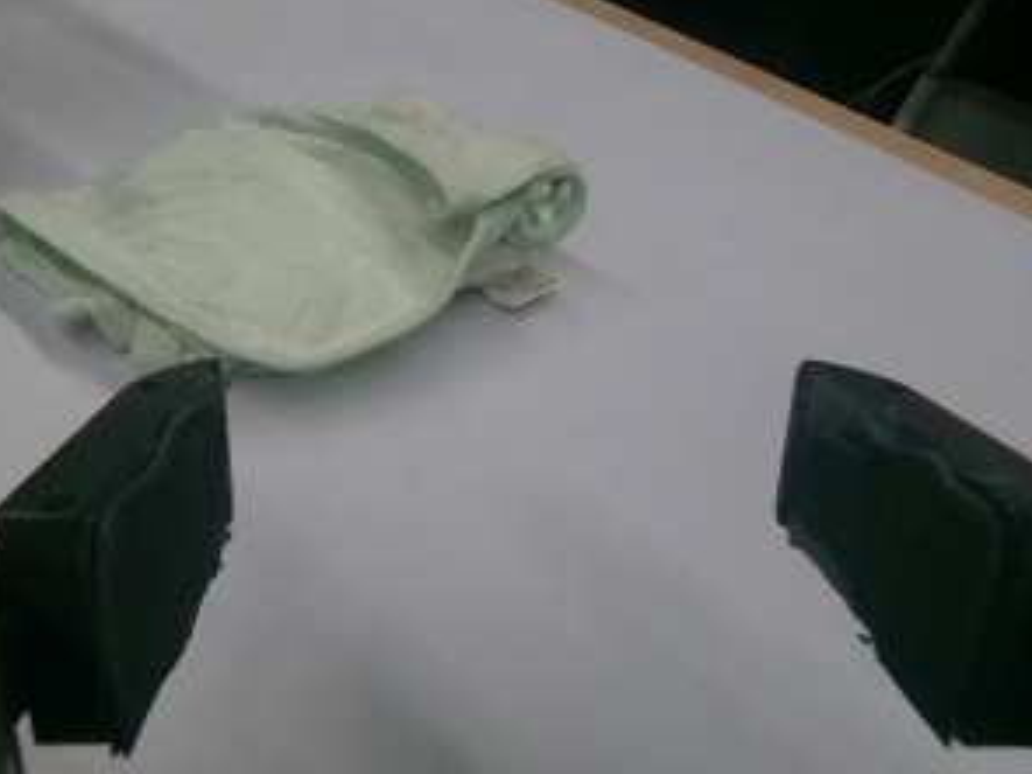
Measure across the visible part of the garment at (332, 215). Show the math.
Real size ~ 12.6 cm
Opposite edges: (71, 317), (528, 140)
Size in the image = sqrt((528 - 71)**2 + (317 - 140)**2) = 490 px
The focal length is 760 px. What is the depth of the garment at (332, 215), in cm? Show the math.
Depth = focal length * real size / size in the image = 760 * 12.6 / 490 = 19.5 cm
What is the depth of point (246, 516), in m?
0.160
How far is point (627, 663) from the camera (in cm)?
15.1
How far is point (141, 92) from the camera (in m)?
0.282
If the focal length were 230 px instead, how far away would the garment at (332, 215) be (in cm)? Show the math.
Depth = focal length * real size / size in the image = 230 * 12.6 / 490 = 5.9 cm
